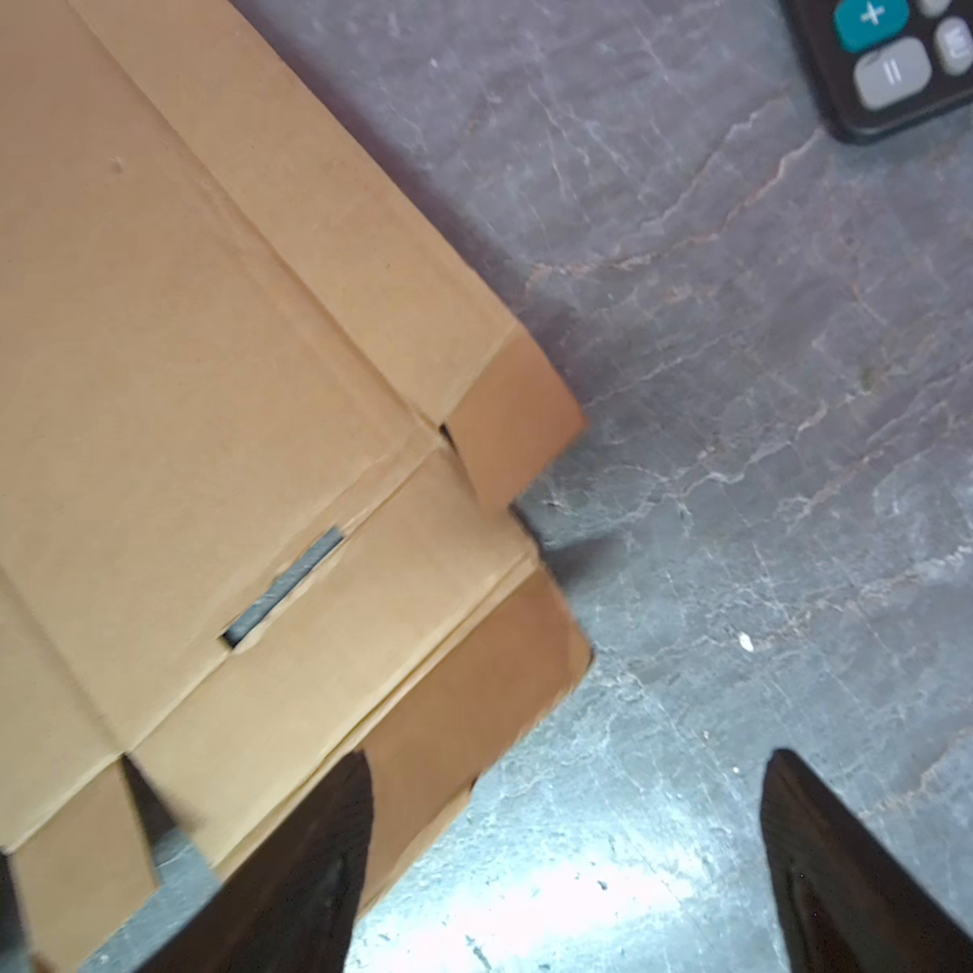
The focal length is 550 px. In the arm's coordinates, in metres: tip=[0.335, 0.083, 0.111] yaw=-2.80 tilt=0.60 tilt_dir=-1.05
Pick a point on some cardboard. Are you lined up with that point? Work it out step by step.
Cardboard: pixel (151, 356)
Where the gripper would land if it went straight down: (588, 666)
Error right in the picture ≈ -0.173 m
Error up in the picture ≈ 0.108 m
Picture right, in the arm's axes = (cos(yaw), sin(yaw)) = (cos(-2.80), sin(-2.80)) = (-0.942, -0.335)
Picture up, in the arm's axes = (-sin(yaw), cos(yaw)) = (0.335, -0.942)
Move = error right × picture right + error up × picture up = -0.173 × (-0.942, -0.335) + 0.108 × (0.335, -0.942) = (0.199, -0.044) m
Target = tip + move = (0.335, 0.083) + (0.199, -0.044) = (0.534, 0.039) m
Length of the move = √(0.199² + (-0.044)²) = 0.204 m
Lined up (within 0.02 m)? 0.204 ≥ 0.02, so no
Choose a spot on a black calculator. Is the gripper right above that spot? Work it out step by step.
Black calculator: pixel (902, 58)
Where the gripper would land if it went straight down: (588, 666)
Error right in the picture ≈ 0.111 m
Error up in the picture ≈ 0.194 m
Picture right, in the arm's axes = (cos(yaw), sin(yaw)) = (cos(-2.80), sin(-2.80)) = (-0.942, -0.335)
Picture up, in the arm's axes = (-sin(yaw), cos(yaw)) = (0.335, -0.942)
Move = error right × picture right + error up × picture up = 0.111 × (-0.942, -0.335) + 0.194 × (0.335, -0.942) = (-0.040, -0.220) m
Target = tip + move = (0.335, 0.083) + (-0.040, -0.220) = (0.295, -0.137) m
Length of the move = √((-0.040)² + (-0.220)²) = 0.224 m
Lined up (within 0.02 m)? 0.224 ≥ 0.02, so no
